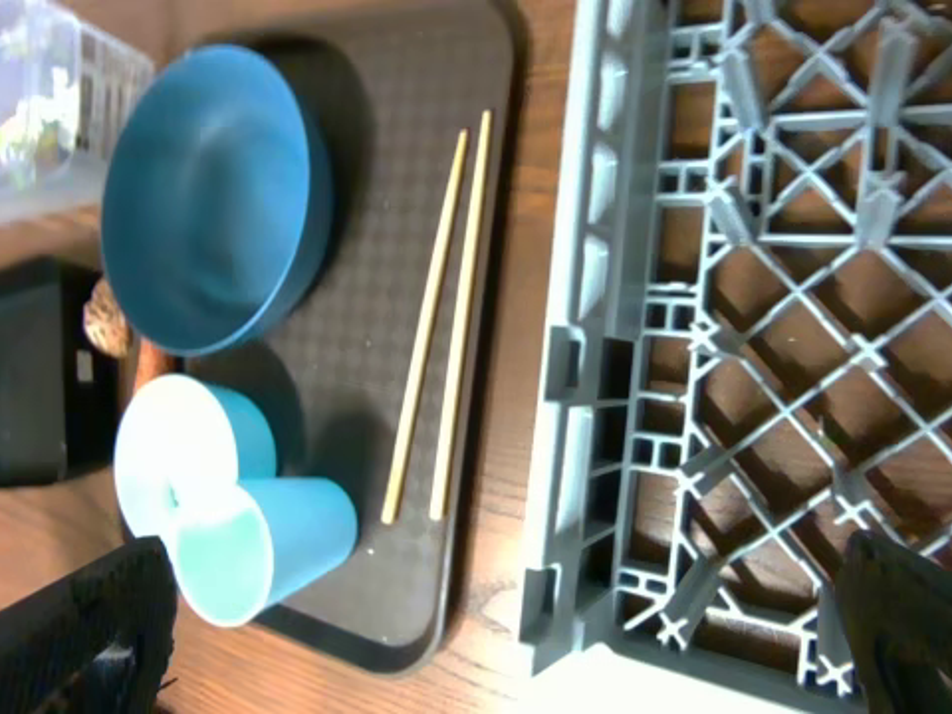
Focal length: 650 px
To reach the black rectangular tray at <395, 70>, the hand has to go left.
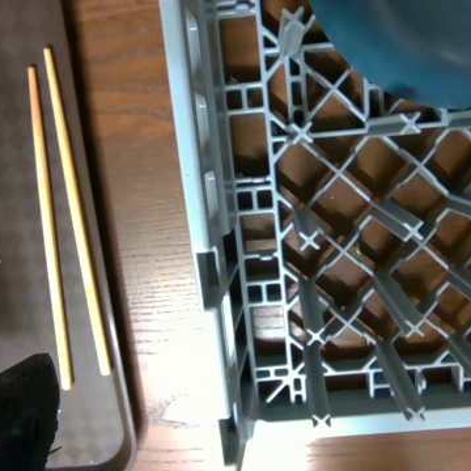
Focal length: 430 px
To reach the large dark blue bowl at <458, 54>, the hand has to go right.
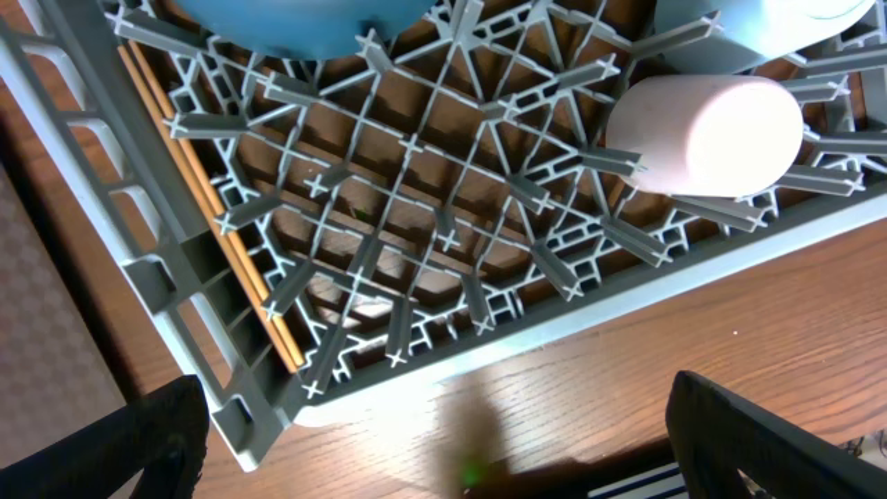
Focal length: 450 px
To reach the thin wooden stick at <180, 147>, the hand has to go left.
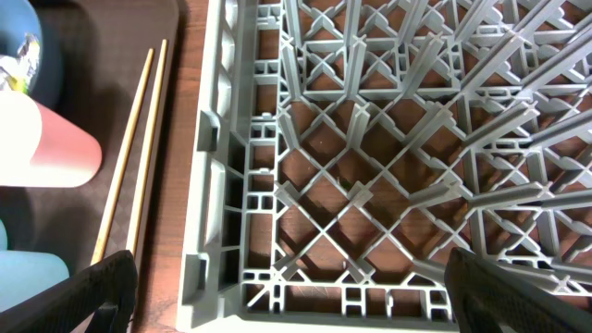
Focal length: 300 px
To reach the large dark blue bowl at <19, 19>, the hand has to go left.
